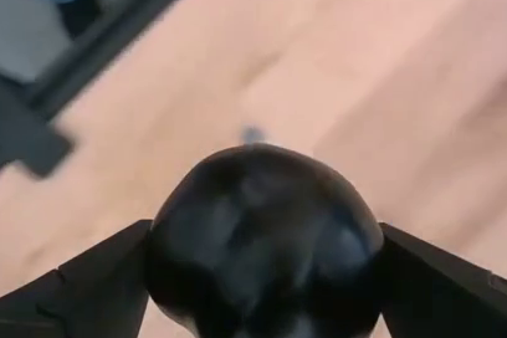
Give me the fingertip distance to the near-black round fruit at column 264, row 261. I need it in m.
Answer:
I'd put it at 0.031 m.
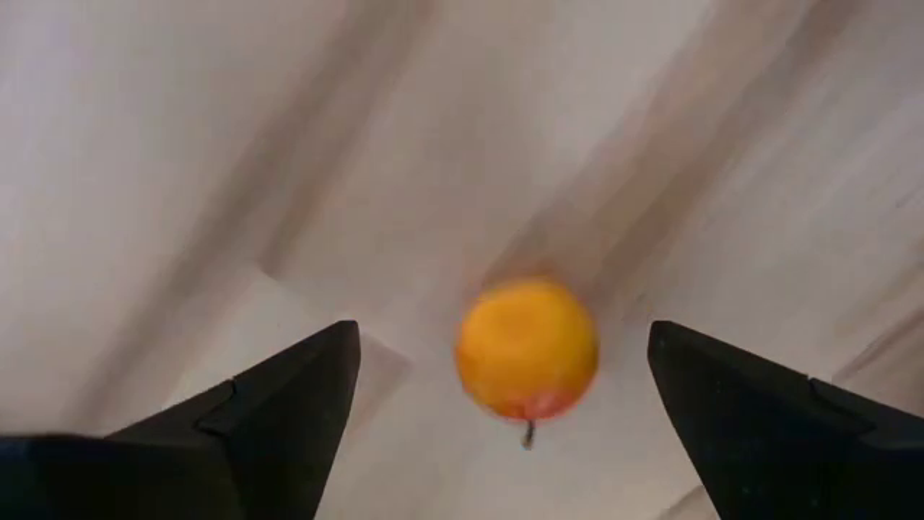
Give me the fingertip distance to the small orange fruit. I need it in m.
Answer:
I'd put it at 0.017 m.
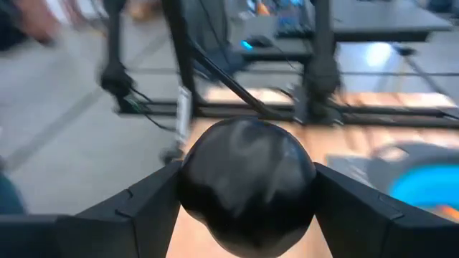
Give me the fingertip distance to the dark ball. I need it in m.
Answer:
I'd put it at 0.032 m.
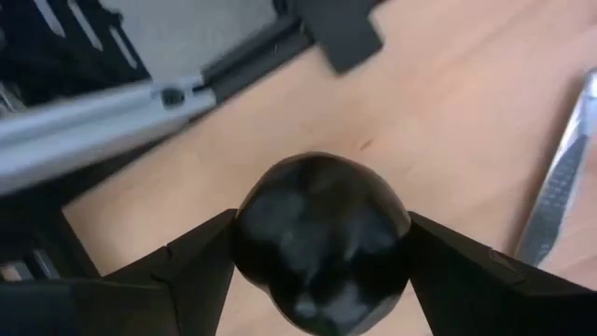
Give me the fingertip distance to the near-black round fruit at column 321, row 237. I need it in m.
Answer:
I'd put it at 0.031 m.
